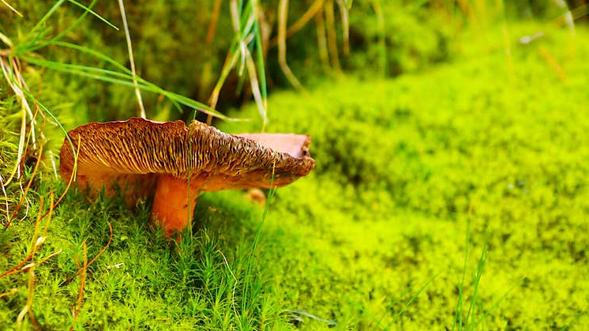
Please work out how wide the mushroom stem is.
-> 0.015 m.
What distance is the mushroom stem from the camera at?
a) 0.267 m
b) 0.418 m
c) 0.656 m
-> a
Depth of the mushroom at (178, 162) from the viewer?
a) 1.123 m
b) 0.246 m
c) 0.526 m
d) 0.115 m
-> b
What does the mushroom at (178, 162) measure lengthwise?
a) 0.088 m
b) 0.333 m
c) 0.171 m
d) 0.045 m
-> a
